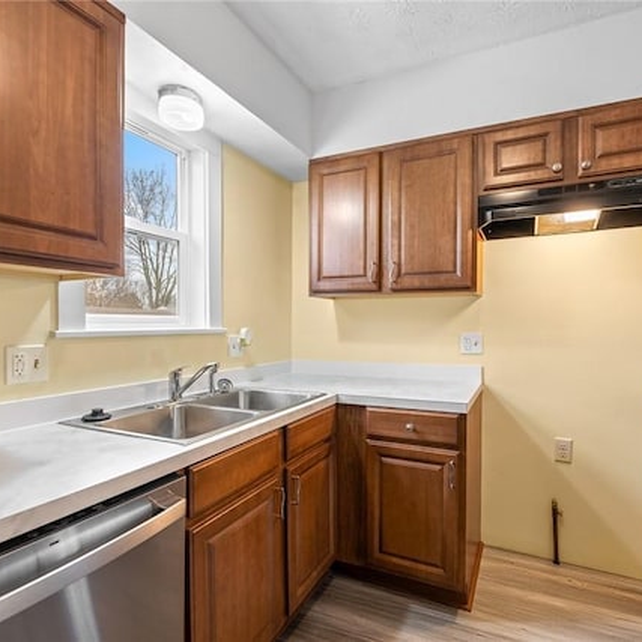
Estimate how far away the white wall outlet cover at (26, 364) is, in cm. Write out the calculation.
Edges: (4, 364), (48, 364)
Actual span ≈ 13.9 cm
Span in the image = 48 - 4 = 44 px
Focal length ≈ 420 px
Depth = focal length × actual span / span in the image = 420 × 13.9 / 44 = 132.7 cm
